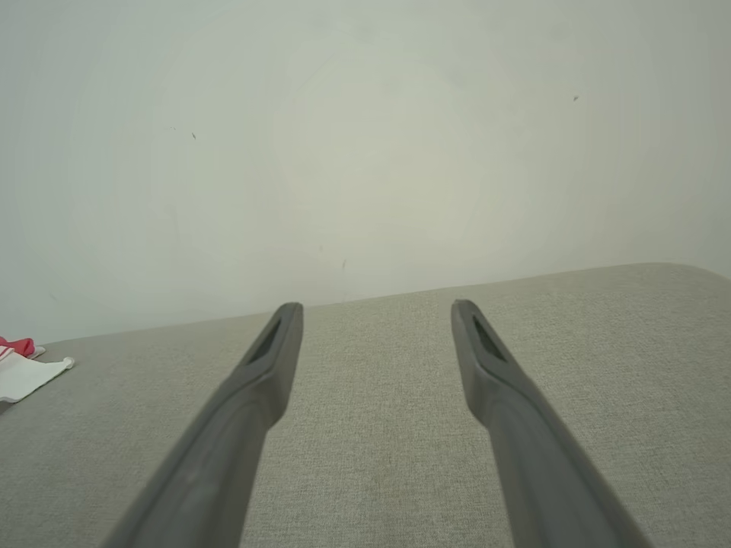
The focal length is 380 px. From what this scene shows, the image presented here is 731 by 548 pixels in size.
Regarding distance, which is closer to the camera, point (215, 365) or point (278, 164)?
point (215, 365)

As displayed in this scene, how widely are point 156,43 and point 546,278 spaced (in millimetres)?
651

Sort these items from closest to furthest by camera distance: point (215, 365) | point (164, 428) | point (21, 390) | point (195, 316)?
point (164, 428) < point (215, 365) < point (21, 390) < point (195, 316)

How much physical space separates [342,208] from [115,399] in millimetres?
404

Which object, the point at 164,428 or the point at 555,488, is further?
the point at 164,428

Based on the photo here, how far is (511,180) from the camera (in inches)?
22.83

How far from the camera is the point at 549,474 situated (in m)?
0.06

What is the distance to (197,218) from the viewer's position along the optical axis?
0.67 meters

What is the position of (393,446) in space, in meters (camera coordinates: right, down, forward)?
(0.019, 0.120, 0.251)

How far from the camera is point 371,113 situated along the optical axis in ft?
1.89

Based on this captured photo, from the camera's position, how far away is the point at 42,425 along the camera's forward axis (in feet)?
1.17

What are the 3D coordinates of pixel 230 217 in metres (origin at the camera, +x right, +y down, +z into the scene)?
(-0.228, -0.095, 0.658)

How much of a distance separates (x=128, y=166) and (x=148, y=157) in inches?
1.64

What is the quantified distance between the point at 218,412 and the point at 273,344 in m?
0.02

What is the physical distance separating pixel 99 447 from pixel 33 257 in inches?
24.17

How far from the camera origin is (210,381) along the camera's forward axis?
0.37 metres

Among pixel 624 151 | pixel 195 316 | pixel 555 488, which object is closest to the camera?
pixel 555 488

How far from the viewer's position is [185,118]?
61.4 cm

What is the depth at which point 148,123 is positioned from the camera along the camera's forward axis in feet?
2.05

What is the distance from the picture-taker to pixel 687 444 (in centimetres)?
20.6

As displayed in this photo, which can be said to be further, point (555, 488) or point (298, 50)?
point (298, 50)

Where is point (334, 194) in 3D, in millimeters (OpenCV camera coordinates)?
(-49, -129, 623)

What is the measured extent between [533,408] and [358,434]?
22.0cm
